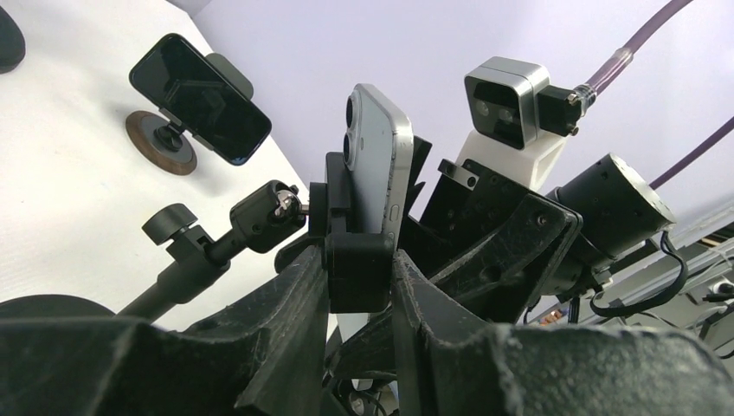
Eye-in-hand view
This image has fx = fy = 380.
What's the camera's distance to the point at [453, 37]?
=> about 0.759 m
how far is the point at [501, 292] from the point at [341, 183] in real life
=> about 0.094 m
Say which is more distant from the camera: the point at [684, 213] or the point at [292, 324].
=> the point at [684, 213]
Is the point at [501, 292] farther from the camera than the point at [530, 34]? Reply YES or NO.
=> NO
How far from the point at [530, 34] is the point at [292, 324]?
=> about 0.821 m
Give me the direct distance from the point at [453, 37] to the point at [235, 218].
=> about 0.690 m
hey which is further back, the point at [235, 218] or the point at [341, 183]
=> the point at [235, 218]
